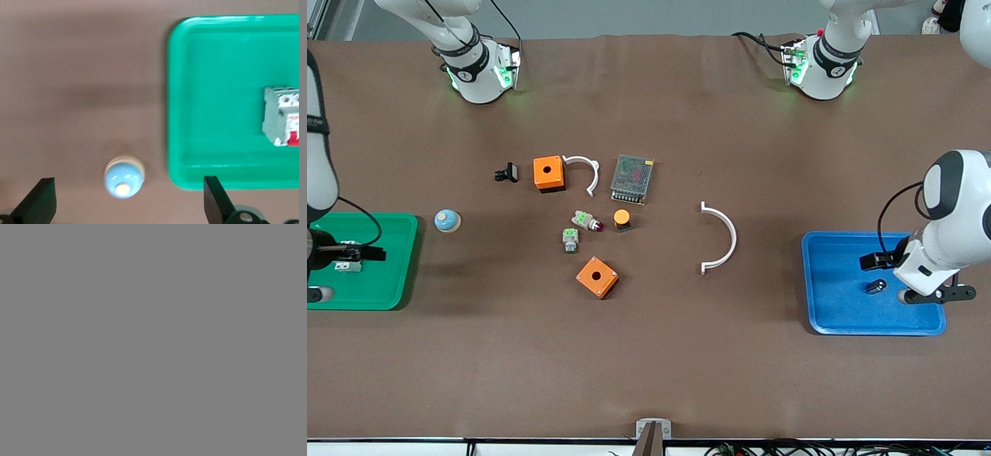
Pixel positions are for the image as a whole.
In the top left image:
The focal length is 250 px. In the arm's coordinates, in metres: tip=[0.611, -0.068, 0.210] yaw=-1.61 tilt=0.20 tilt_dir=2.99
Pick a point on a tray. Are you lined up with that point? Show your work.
Tray: pixel (210, 95)
Where the gripper would land: (140, 85)
Offset right in the image: about 0.104 m
Offset up in the image: about -0.017 m
Image right, in the arm's axes = (cos(yaw), sin(yaw)) = (cos(-1.61), sin(-1.61)) = (-0.039, -0.999)
Image up, in the arm's axes = (-sin(yaw), cos(yaw)) = (0.999, -0.039)
Move = offset right * image right + offset up * image up = 0.104 * (-0.039, -0.999) + (-0.017) * (0.999, -0.039) = (-0.021, -0.103) m
New position = tip + move = (0.611, -0.068) + (-0.021, -0.103) = (0.590, -0.171) m
Length of the move = sqrt((-0.021)^2 + (-0.103)^2) = 0.105 m
Lined up (within 0.02 m)? 0.105 >= 0.02, so no
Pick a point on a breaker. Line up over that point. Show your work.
Breaker: pixel (288, 117)
Where the gripper would land: (140, 85)
Offset right in the image: about 0.189 m
Offset up in the image: about -0.026 m
Image right, in the arm's axes = (cos(yaw), sin(yaw)) = (cos(-1.61), sin(-1.61)) = (-0.039, -0.999)
Image up, in the arm's axes = (-sin(yaw), cos(yaw)) = (0.999, -0.039)
Move = offset right * image right + offset up * image up = 0.189 * (-0.039, -0.999) + (-0.026) * (0.999, -0.039) = (-0.033, -0.188) m
New position = tip + move = (0.611, -0.068) + (-0.033, -0.188) = (0.578, -0.256) m
Length of the move = sqrt((-0.033)^2 + (-0.188)^2) = 0.191 m
Lined up to begin with (within 0.02 m)? 0.191 >= 0.02, so no
